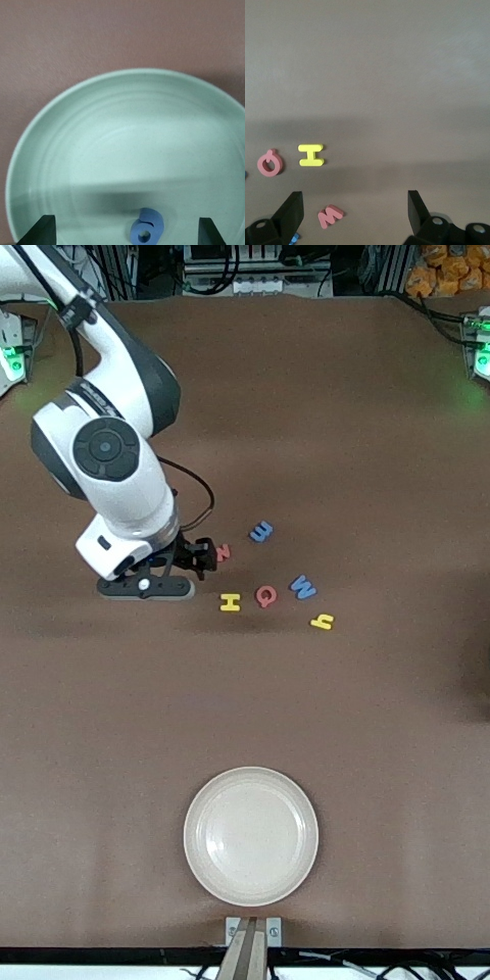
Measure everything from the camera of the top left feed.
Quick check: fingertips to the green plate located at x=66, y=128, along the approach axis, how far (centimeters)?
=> Around 2.2 centimeters
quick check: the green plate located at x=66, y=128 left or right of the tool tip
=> Left
